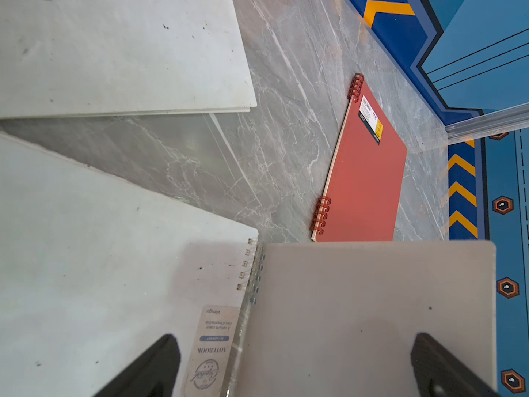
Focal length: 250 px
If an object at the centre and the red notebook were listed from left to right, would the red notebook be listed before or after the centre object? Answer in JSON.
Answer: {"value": "after"}
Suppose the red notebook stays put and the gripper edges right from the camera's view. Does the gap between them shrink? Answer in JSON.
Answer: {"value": "yes"}
